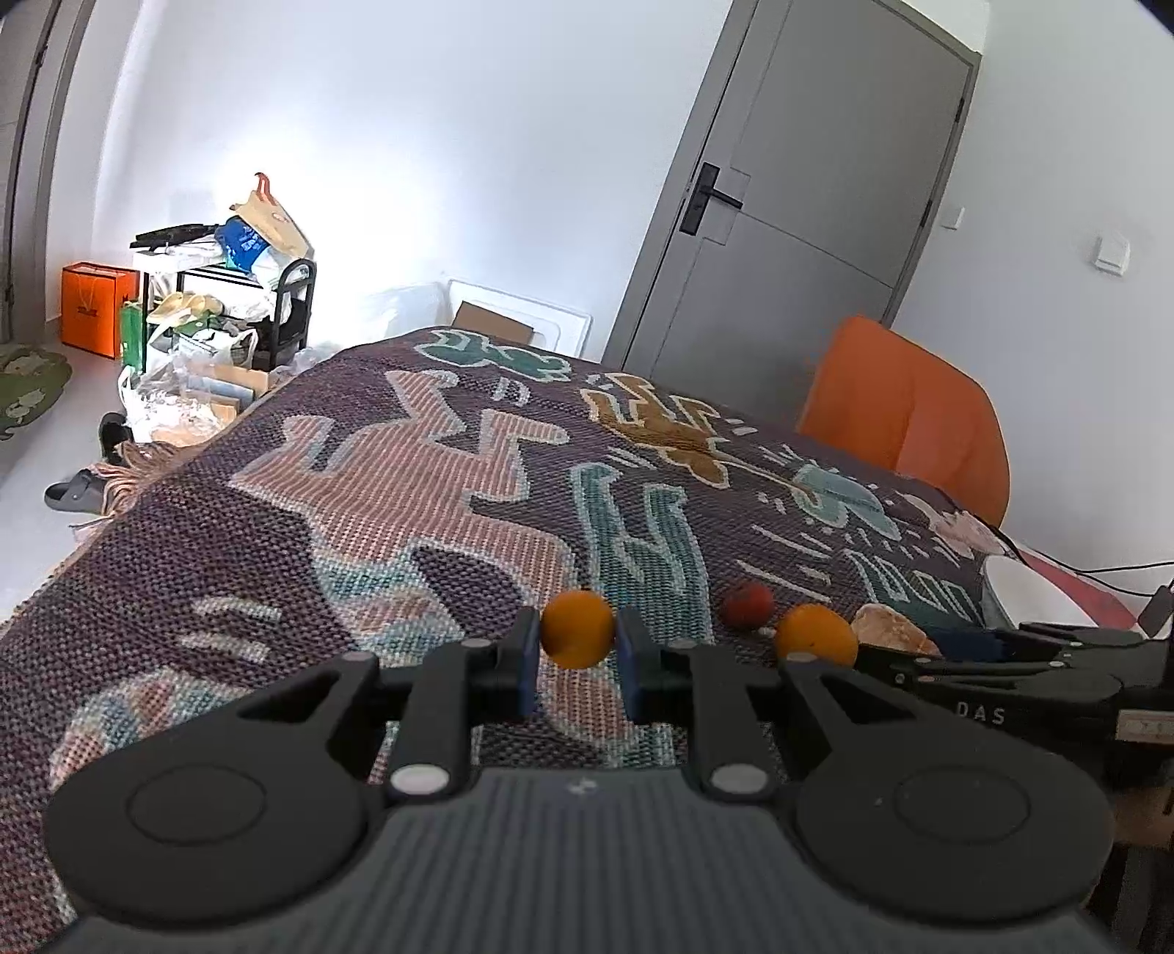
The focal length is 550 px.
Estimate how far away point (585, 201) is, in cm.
145.2
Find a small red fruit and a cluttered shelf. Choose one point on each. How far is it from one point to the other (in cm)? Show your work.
Small red fruit: pixel (749, 604), depth ≈ 22.7 cm
Cluttered shelf: pixel (228, 294), depth ≈ 136.3 cm
Gap across the image ≈ 134.7 cm
Depth gap = 136.3 − 22.7 = 113.6 cm
Distance = √(gap across the image² + depth gap²) = √(134.7² + 113.6²) = 176.2 cm
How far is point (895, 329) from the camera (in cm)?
155.1
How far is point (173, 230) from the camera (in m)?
1.28
